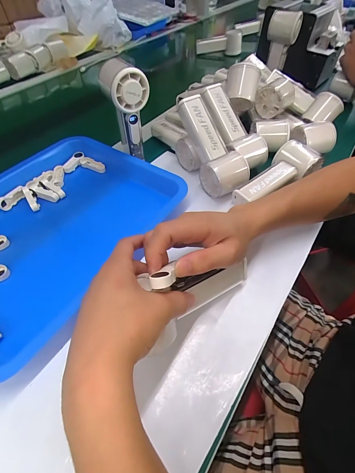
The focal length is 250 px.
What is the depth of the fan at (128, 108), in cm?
39.1
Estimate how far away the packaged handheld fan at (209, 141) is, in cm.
38.9
